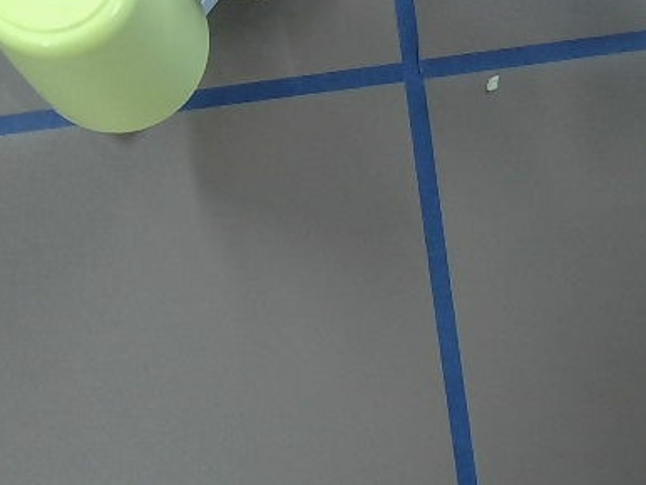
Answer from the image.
**How far off is the spot at (350, 97) from whoever took this picture?**
Measured from the camera, the spot at (350, 97) is 40 cm away.

**Based on this photo, what's the distance between the spot at (569, 153) and the spot at (350, 97)?**
The actual distance between the spot at (569, 153) and the spot at (350, 97) is close to 11 cm.

**Length of the straight line joining the spot at (307, 342) and the spot at (17, 236)?**
The segment joining the spot at (307, 342) and the spot at (17, 236) has a length of 16 cm.

